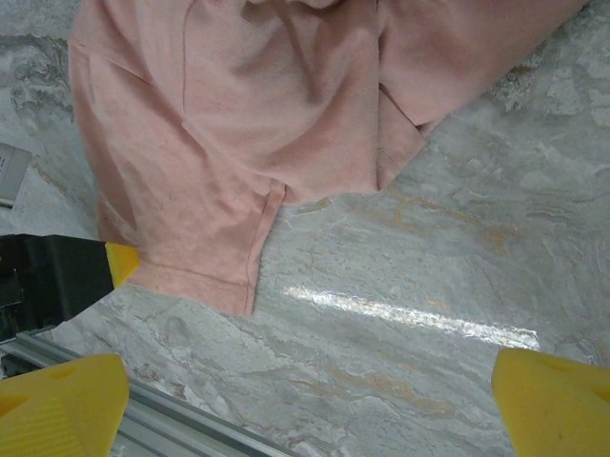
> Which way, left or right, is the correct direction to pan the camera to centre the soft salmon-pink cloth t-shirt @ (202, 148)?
left
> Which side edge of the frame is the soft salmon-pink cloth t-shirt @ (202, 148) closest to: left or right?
left
